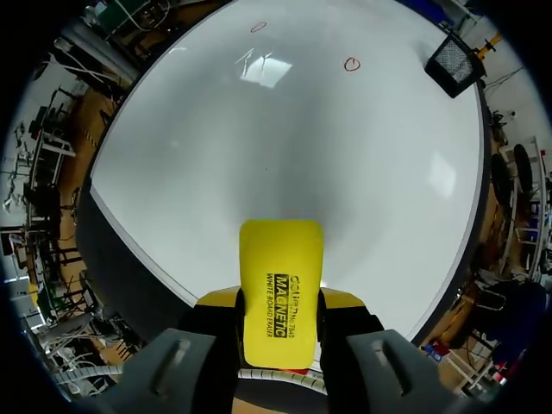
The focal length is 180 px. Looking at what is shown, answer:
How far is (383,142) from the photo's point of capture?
16.2 centimetres

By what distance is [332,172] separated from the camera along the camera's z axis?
6.53 inches

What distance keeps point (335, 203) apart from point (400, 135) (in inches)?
4.56

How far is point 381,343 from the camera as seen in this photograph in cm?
4.6

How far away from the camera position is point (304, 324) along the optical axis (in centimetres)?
8.8

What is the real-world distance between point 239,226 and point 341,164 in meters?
0.12

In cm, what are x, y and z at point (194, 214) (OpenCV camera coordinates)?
(-9.0, 0.3, 17.5)

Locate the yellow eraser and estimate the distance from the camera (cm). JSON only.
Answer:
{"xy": [281, 293], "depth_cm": 8.9}

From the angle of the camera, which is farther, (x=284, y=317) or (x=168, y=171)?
(x=168, y=171)

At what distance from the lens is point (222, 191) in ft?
0.57

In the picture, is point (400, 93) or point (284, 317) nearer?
point (284, 317)

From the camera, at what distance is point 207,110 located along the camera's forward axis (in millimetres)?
176

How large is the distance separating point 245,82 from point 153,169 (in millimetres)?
152

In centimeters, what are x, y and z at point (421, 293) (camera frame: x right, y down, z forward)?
(17.4, 10.2, 15.7)

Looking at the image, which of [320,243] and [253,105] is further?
[253,105]

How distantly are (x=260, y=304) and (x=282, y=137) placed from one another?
147mm

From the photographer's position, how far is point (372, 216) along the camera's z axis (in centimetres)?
16.3

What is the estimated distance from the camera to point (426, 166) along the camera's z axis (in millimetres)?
158
